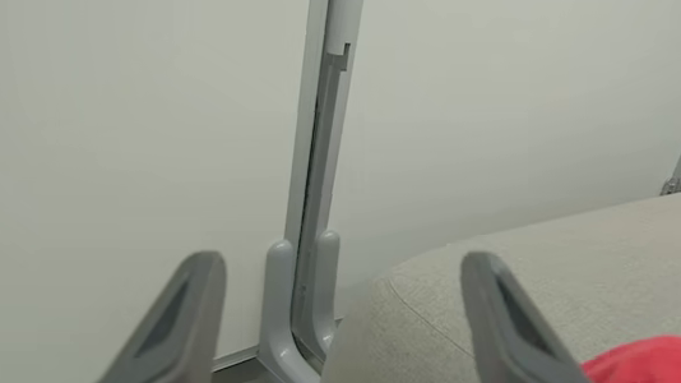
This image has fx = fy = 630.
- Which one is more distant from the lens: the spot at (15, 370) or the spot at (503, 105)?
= spot at (503, 105)
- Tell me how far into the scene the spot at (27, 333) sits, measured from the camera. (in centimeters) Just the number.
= 65
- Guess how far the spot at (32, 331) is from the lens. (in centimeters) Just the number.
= 66
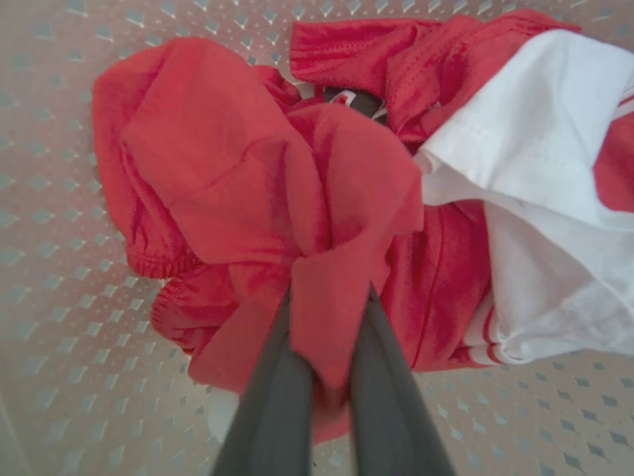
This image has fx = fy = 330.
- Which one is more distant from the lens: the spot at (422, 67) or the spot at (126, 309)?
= spot at (126, 309)
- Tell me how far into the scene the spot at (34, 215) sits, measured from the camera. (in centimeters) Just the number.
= 12
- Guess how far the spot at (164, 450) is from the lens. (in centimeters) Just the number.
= 15
